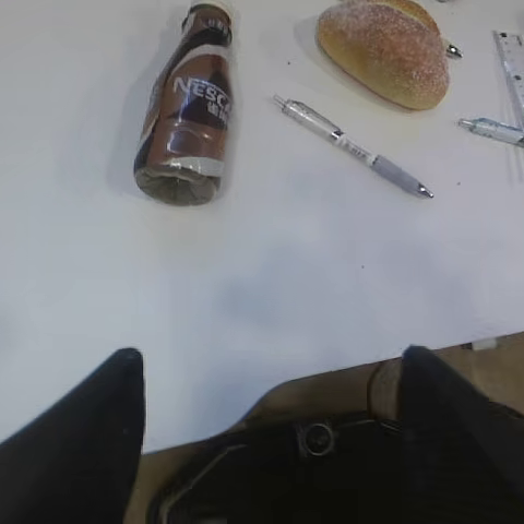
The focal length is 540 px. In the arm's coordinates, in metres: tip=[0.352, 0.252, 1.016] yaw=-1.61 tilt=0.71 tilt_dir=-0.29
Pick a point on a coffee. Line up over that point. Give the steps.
Coffee: at (187, 110)
Going straight down, the gripper lands at: (188, 408)
Error right in the picture ~ -0.014 m
Error up in the picture ~ 0.181 m
Picture right, in the arm's axes = (cos(yaw), sin(yaw)) = (cos(-1.61), sin(-1.61)) = (-0.039, -0.999)
Picture up, in the arm's axes = (-sin(yaw), cos(yaw)) = (0.999, -0.039)
Move = error right * picture right + error up * picture up = -0.014 * (-0.039, -0.999) + 0.181 * (0.999, -0.039) = (0.181, 0.007) m
Target = tip + move = (0.352, 0.252) + (0.181, 0.007) = (0.533, 0.259) m
Distance to move = sqrt(0.181**2 + 0.007**2) = 0.181 m
Already lined up (within 0.02 m)? 0.181 >= 0.02, so no
